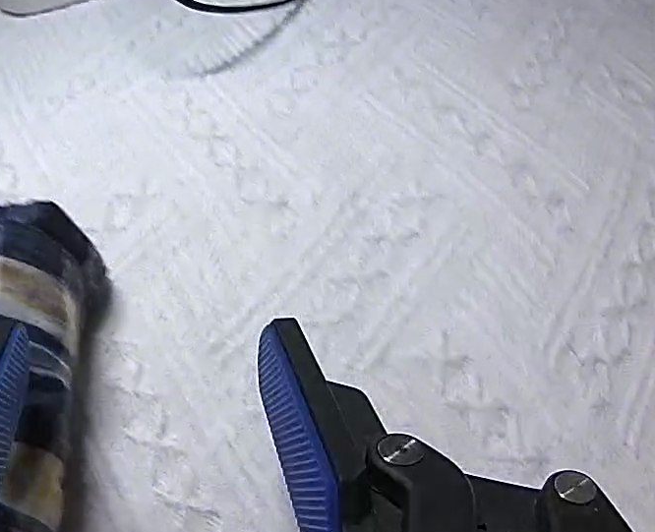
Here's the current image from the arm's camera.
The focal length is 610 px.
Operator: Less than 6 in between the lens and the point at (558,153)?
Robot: No.
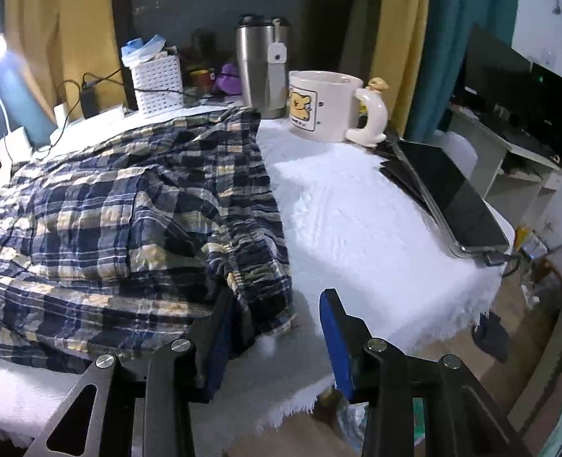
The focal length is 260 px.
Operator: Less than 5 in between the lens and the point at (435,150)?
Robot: No.
